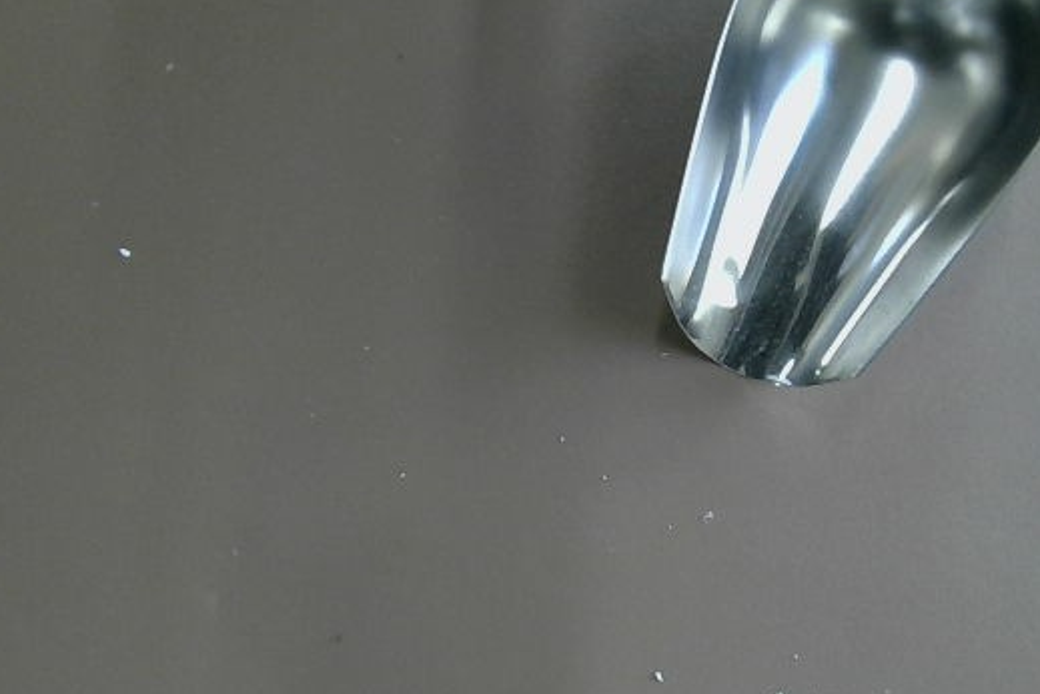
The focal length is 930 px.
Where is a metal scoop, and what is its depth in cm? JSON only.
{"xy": [876, 107], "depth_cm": 28.2}
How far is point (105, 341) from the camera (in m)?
0.31
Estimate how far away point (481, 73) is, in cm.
30.6
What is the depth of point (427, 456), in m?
0.31
